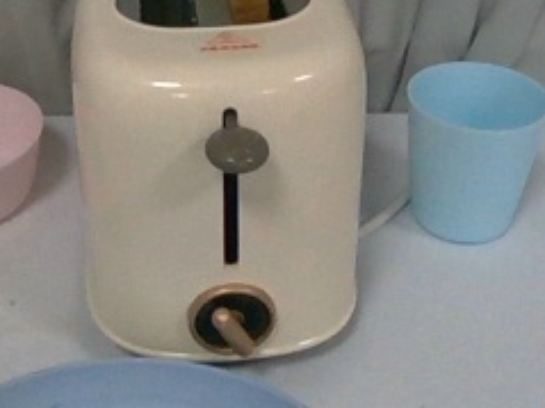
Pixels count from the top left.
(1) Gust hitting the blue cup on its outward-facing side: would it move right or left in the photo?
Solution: left
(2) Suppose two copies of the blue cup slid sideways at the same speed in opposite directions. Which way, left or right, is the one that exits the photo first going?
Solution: right
